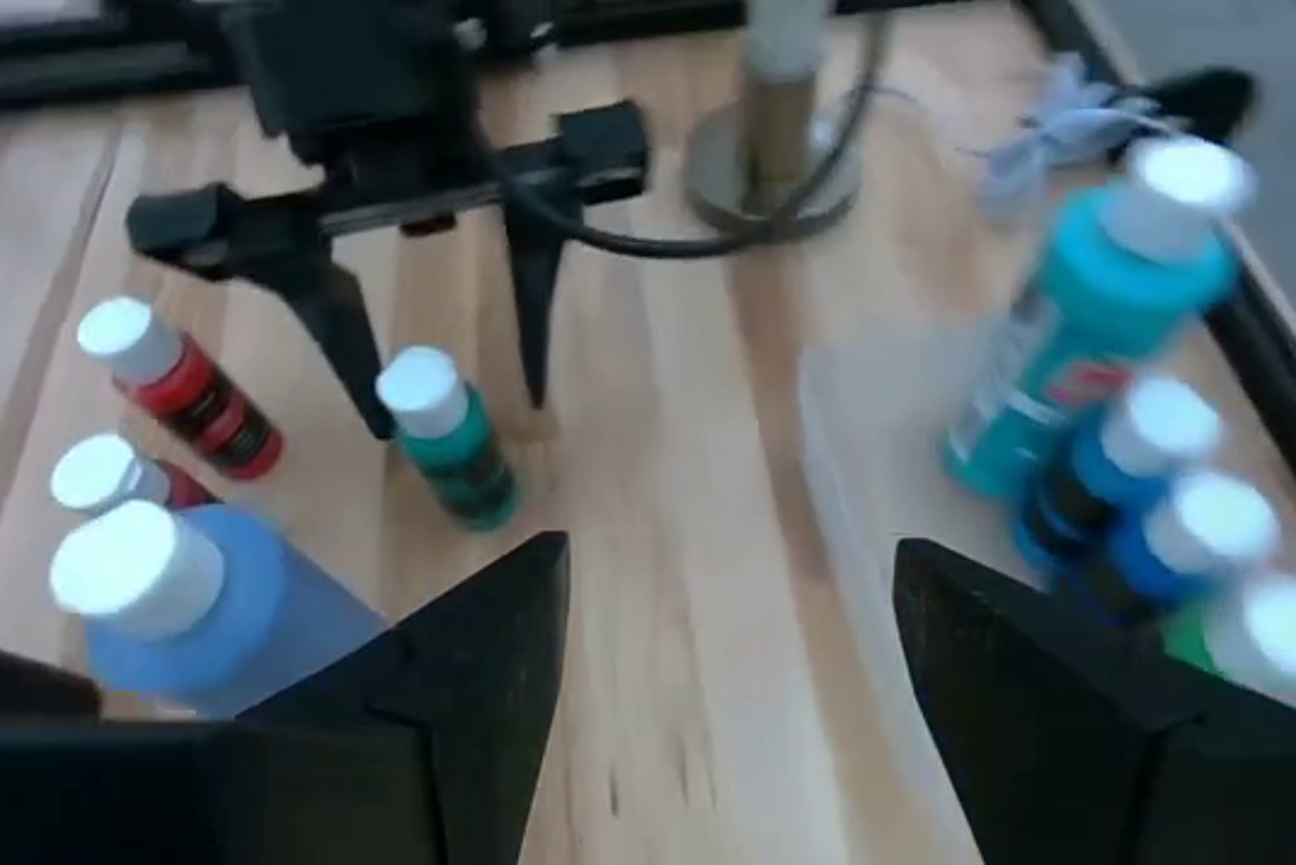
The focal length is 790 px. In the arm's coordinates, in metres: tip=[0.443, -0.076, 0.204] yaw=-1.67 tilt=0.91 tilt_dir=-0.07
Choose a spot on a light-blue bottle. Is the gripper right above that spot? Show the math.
Light-blue bottle: at (1137, 262)
Spot straight below the gripper: (716, 786)
Error right in the image ~ 0.124 m
Error up in the image ~ 0.121 m
Image right, in the arm's axes = (cos(yaw), sin(yaw)) = (cos(-1.67), sin(-1.67)) = (-0.099, -0.995)
Image up, in the arm's axes = (-sin(yaw), cos(yaw)) = (0.995, -0.099)
Move = error right * image right + error up * image up = 0.124 * (-0.099, -0.995) + 0.121 * (0.995, -0.099) = (0.108, -0.135) m
Target = tip + move = (0.443, -0.076) + (0.108, -0.135) = (0.551, -0.211) m
Length of the move = sqrt(0.108**2 + (-0.135)**2) = 0.173 m
Lined up (within 0.02 m)? 0.173 >= 0.02, so no
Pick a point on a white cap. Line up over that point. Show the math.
White cap: at (136, 575)
Spot straight below the gripper: (716, 786)
Error right in the image ~ -0.128 m
Error up in the image ~ 0.020 m
Image right, in the arm's axes = (cos(yaw), sin(yaw)) = (cos(-1.67), sin(-1.67)) = (-0.099, -0.995)
Image up, in the arm's axes = (-sin(yaw), cos(yaw)) = (0.995, -0.099)
Move = error right * image right + error up * image up = -0.128 * (-0.099, -0.995) + 0.020 * (0.995, -0.099) = (0.033, 0.125) m
Target = tip + move = (0.443, -0.076) + (0.033, 0.125) = (0.476, 0.049) m
Length of the move = sqrt(0.033**2 + 0.125**2) = 0.129 m
Already lined up (within 0.02 m)? 0.129 >= 0.02, so no
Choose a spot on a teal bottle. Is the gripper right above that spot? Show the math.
Teal bottle: at (432, 401)
Spot straight below the gripper: (716, 786)
Error right in the image ~ -0.094 m
Error up in the image ~ 0.107 m
Image right, in the arm's axes = (cos(yaw), sin(yaw)) = (cos(-1.67), sin(-1.67)) = (-0.099, -0.995)
Image up, in the arm's axes = (-sin(yaw), cos(yaw)) = (0.995, -0.099)
Move = error right * image right + error up * image up = -0.094 * (-0.099, -0.995) + 0.107 * (0.995, -0.099) = (0.116, 0.083) m
Target = tip + move = (0.443, -0.076) + (0.116, 0.083) = (0.559, 0.007) m
Length of the move = sqrt(0.116**2 + 0.083**2) = 0.143 m
Lined up (within 0.02 m)? 0.143 >= 0.02, so no
